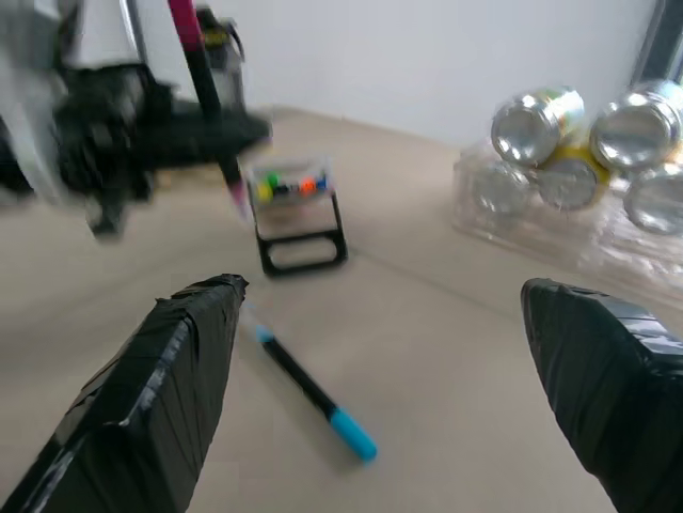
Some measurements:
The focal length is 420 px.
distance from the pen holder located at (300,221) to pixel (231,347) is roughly 12.5 in
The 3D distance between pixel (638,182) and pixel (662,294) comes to 3.7 in.
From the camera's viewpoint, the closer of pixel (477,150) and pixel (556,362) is pixel (556,362).
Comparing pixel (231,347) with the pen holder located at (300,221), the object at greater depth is the pen holder located at (300,221).
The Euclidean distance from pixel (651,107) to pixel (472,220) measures 7.1 in.
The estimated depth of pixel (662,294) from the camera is 13.5 in.
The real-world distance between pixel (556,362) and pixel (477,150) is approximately 14.5 in.
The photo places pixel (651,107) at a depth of 13.1 in.
